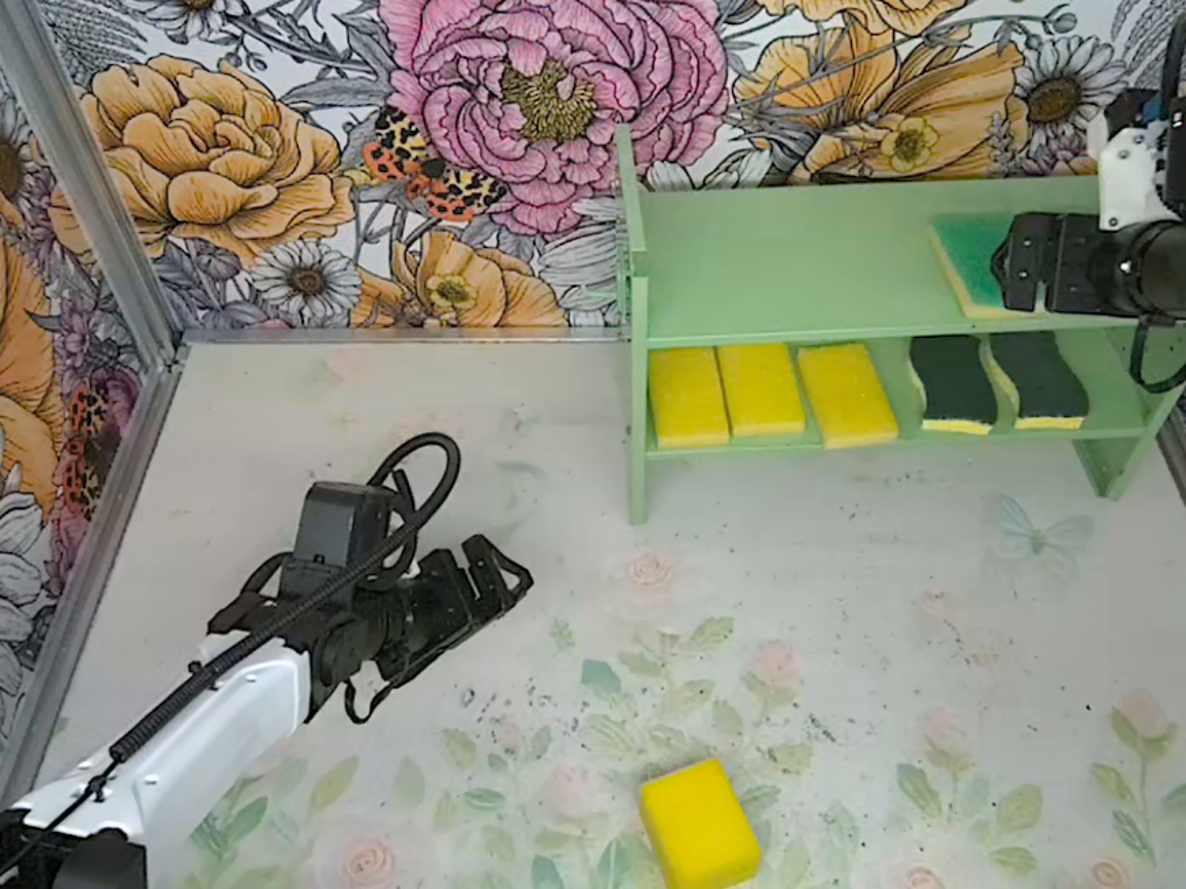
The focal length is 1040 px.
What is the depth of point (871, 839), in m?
0.86
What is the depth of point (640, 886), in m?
0.84
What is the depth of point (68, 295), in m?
1.09
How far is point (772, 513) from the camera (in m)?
1.08
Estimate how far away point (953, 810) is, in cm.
88.0
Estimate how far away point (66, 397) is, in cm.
107.4
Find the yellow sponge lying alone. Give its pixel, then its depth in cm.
(705, 841), 82.3 cm
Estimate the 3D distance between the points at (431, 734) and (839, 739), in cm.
36.1
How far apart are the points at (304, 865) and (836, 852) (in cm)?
43.8
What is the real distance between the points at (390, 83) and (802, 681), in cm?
70.7
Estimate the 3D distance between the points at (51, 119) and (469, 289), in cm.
46.2
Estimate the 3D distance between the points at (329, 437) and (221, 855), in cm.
46.1
